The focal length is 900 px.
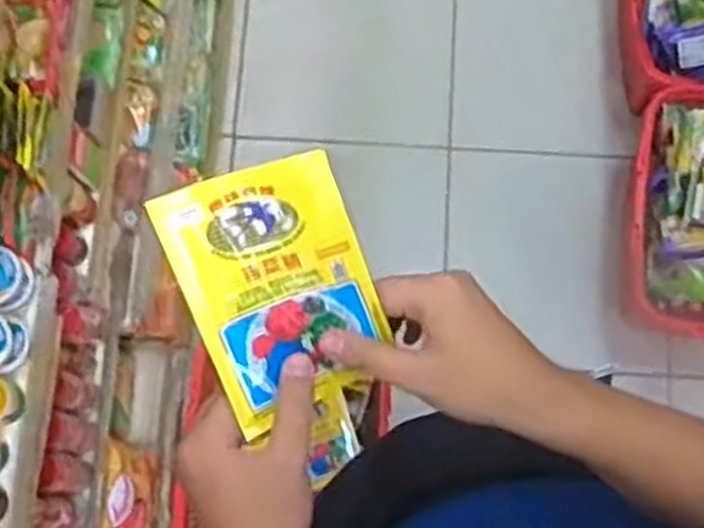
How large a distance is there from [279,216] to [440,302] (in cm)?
9.6

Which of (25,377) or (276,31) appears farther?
(276,31)

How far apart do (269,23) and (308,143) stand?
241mm

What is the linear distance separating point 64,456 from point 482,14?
1.209 meters

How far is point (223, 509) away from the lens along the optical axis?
0.469 m

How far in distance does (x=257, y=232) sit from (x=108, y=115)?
77.0cm

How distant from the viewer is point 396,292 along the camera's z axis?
0.480 metres

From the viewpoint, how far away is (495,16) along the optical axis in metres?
1.819

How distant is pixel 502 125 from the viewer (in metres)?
1.782

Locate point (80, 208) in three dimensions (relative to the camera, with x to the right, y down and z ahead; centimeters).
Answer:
(-32.6, -6.7, 109.3)

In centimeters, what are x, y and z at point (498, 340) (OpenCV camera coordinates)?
(7.7, 4.0, 47.2)

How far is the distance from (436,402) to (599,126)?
1357mm

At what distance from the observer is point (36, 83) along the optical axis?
939 mm

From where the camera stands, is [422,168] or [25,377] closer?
[25,377]

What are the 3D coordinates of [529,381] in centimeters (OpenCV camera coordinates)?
(9.4, 6.3, 47.2)

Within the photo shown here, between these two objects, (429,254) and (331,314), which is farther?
(429,254)

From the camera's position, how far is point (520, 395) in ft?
1.546

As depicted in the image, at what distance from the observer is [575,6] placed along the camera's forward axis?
1.778 metres

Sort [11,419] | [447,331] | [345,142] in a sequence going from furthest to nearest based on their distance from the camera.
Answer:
[345,142], [11,419], [447,331]

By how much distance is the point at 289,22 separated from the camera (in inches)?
67.47

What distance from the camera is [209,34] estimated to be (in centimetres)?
162.2

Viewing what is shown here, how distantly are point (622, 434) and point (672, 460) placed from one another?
0.029m

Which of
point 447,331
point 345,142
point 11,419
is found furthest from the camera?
point 345,142
